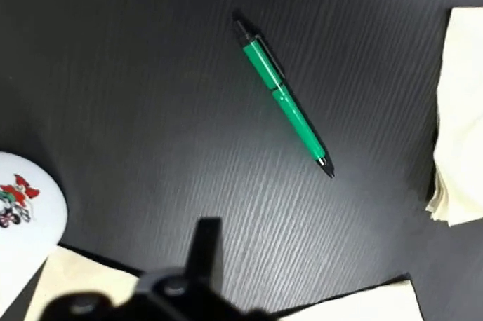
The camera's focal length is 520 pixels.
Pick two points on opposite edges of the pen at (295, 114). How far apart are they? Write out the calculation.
Physical span: about 14.2 cm
Edges: (234, 14), (333, 175)
Span in pixels = sqrt((333 - 234)^2 + (175 - 14)^2) = 189 px
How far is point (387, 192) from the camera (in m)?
0.415
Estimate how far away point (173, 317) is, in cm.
10.6
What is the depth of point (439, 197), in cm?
40.4
